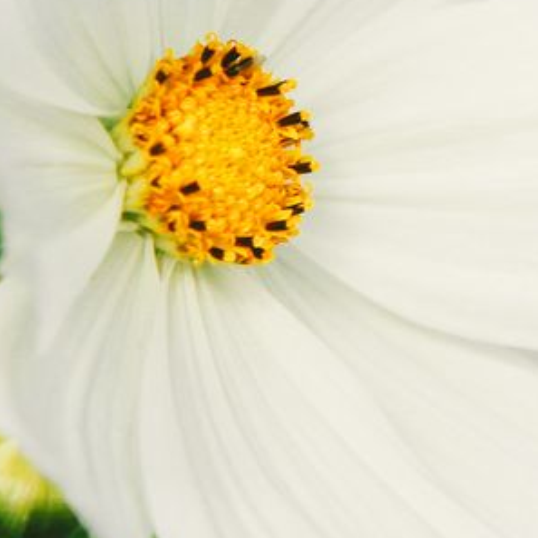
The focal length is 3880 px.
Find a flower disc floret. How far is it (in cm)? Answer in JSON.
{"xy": [214, 156], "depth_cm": 26.0}
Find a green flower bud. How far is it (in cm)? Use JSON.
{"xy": [8, 495], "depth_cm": 24.2}
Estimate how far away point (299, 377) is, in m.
0.26
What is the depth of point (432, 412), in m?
0.26
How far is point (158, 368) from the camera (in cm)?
24.8
